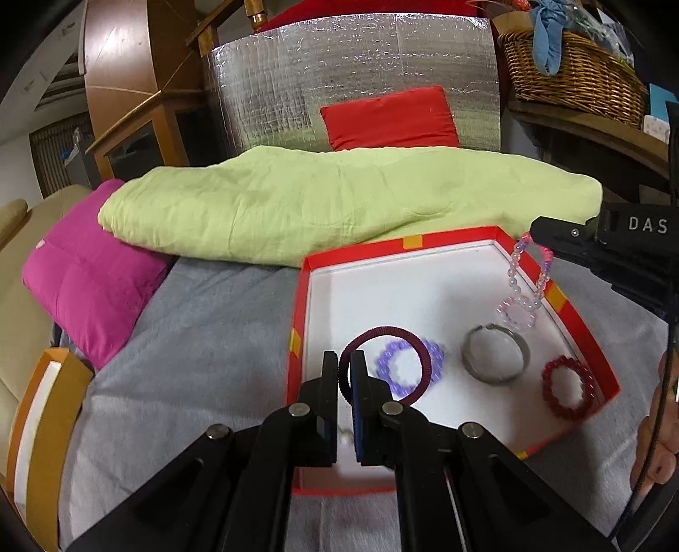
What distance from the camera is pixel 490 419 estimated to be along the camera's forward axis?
0.15 meters

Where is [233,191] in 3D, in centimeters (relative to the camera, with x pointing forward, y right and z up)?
(34.1, -15.5, 14.8)

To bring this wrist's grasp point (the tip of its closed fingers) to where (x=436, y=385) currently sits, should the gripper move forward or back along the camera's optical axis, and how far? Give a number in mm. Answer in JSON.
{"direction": "forward", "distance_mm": 56}

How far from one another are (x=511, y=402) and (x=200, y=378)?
0.29 m

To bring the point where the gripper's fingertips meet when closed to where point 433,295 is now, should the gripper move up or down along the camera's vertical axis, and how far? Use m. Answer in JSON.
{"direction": "up", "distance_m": 0.031}

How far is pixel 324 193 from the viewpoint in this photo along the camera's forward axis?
0.33m

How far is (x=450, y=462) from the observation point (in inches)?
2.56

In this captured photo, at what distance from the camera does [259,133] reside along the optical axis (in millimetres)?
778

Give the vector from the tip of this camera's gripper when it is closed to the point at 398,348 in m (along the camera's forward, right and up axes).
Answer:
(0.090, 0.052, -0.015)

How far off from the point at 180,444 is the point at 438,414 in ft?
0.73

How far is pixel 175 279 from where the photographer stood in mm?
372

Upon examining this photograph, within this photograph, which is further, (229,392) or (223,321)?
(223,321)

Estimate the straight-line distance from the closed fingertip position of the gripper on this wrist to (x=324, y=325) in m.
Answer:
0.13

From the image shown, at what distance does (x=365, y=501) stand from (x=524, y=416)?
13.3 centimetres

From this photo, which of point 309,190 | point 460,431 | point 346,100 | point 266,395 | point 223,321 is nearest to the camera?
point 460,431

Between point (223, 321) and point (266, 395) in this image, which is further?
point (223, 321)

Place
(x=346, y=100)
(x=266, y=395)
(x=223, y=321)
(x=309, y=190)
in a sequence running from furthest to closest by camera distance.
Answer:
1. (x=346, y=100)
2. (x=309, y=190)
3. (x=223, y=321)
4. (x=266, y=395)

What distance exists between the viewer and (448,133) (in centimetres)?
63.8

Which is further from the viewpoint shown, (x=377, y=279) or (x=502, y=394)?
(x=377, y=279)

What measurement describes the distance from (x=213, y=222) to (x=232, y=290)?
0.10 metres

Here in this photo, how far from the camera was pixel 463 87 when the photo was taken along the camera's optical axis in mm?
592

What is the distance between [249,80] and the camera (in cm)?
62.7

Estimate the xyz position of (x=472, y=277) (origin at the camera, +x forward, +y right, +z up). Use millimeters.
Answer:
(273, 154, 17)

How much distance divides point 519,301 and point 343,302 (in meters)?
0.20

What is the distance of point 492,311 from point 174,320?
39.4cm

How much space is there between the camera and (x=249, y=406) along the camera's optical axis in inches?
8.11

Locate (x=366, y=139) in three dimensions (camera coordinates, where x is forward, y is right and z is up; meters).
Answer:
(0.698, 0.082, 0.464)
